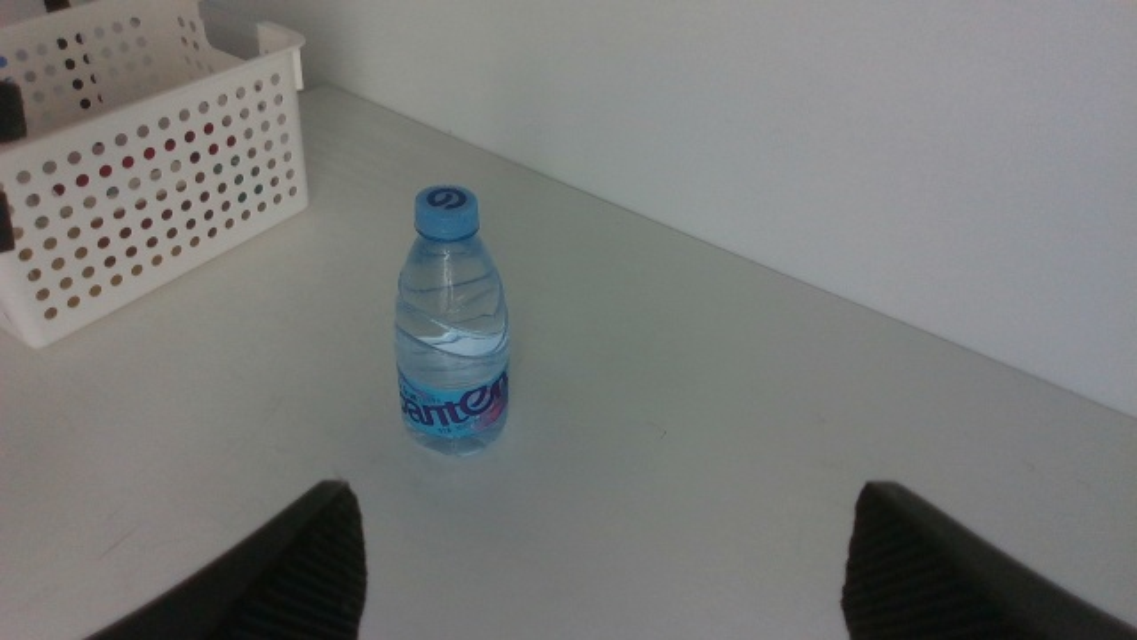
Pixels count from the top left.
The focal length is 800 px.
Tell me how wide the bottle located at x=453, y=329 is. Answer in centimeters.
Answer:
6.0cm
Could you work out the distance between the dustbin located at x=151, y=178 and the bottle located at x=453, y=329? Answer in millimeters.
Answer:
266mm
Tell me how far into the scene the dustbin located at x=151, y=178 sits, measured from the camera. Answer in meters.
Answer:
0.533m
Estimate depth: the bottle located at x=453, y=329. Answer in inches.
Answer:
16.3in
